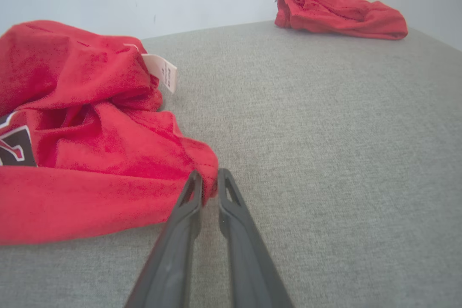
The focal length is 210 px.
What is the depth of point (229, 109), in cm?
18.5
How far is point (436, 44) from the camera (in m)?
0.246
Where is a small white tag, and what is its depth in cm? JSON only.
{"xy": [161, 69], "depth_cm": 17.0}
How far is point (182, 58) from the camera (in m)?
0.261
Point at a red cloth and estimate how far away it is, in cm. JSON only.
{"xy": [361, 18], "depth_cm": 26.0}
